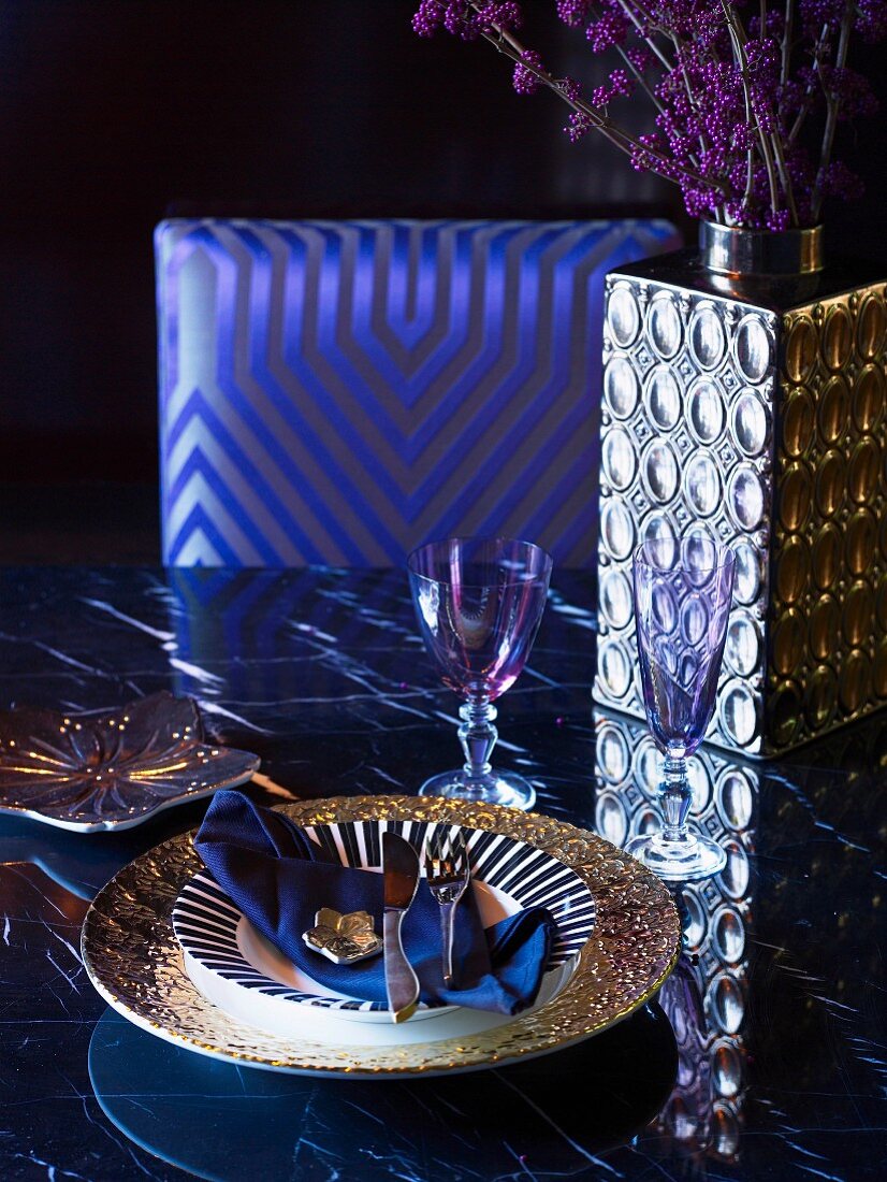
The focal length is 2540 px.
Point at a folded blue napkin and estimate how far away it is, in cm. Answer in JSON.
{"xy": [318, 883], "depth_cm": 141.5}
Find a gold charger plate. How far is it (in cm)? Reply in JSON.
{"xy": [571, 1018], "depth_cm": 131.0}
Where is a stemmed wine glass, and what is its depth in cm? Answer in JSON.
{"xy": [679, 681], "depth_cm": 154.3}
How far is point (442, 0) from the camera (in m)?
1.592
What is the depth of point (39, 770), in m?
1.655
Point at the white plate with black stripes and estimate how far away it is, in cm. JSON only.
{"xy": [325, 1011], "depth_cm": 131.6}
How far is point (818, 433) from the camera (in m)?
1.686
